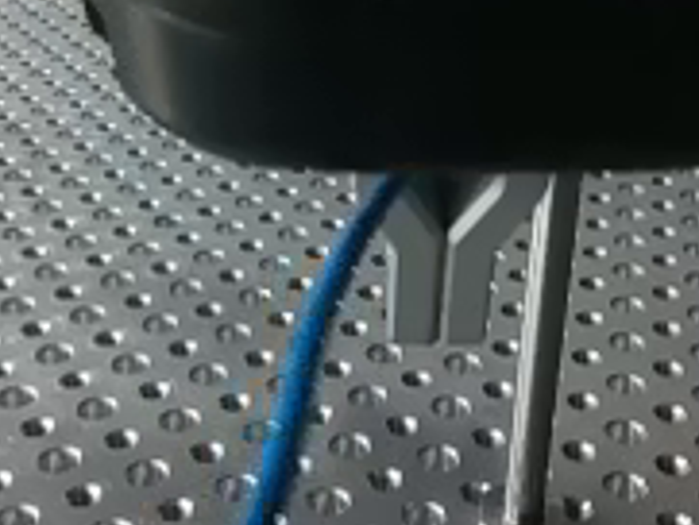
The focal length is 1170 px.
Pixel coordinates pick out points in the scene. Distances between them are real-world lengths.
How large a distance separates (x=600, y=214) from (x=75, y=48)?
0.260 meters

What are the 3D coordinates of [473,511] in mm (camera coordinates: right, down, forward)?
(26, 52, 242)

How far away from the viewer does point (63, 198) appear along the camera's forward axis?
37.7 cm

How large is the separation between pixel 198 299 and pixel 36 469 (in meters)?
0.079

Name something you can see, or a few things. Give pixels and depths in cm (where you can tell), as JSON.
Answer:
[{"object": "blue cable", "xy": [295, 414]}, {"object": "thin post", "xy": [534, 357], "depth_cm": 21.4}]

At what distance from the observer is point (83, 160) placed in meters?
0.405

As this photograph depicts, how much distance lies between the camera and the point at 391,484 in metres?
0.255

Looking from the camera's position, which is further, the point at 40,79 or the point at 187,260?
the point at 40,79

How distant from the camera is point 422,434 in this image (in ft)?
0.873

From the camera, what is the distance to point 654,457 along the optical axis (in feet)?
0.851

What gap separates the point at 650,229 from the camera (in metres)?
0.363

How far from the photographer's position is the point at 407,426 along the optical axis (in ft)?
0.891

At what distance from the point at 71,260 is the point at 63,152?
0.085 m

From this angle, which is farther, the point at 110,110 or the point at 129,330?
the point at 110,110

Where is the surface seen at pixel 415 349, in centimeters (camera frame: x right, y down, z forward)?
(1.7, 2.2, 29.7)

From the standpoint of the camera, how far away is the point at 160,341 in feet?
0.984

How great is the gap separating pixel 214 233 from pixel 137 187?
0.045m

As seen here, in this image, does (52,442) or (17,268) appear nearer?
(52,442)
